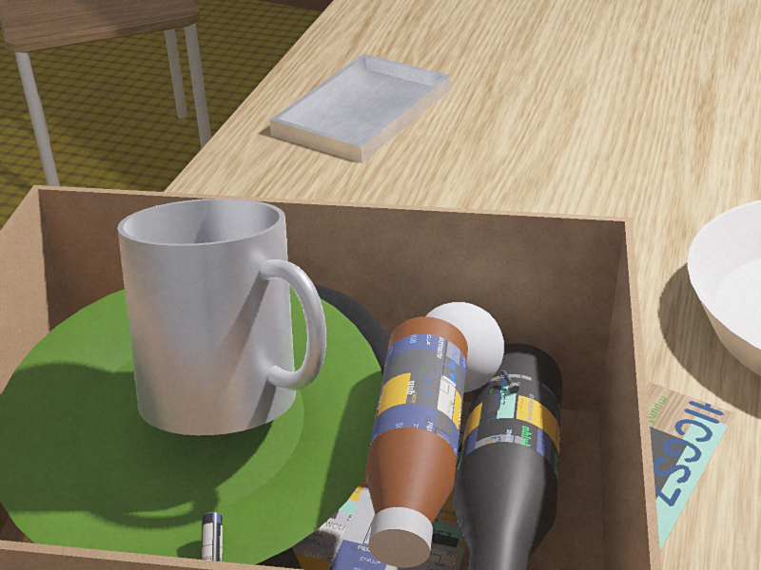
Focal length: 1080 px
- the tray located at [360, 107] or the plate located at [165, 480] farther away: The tray
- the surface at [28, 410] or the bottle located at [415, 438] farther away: The surface at [28, 410]
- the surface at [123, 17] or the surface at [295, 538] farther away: The surface at [123, 17]
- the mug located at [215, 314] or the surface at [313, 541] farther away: The surface at [313, 541]
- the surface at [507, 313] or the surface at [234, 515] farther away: The surface at [507, 313]
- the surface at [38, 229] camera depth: 73.8 cm
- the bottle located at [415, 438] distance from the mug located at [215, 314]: 12.0 cm
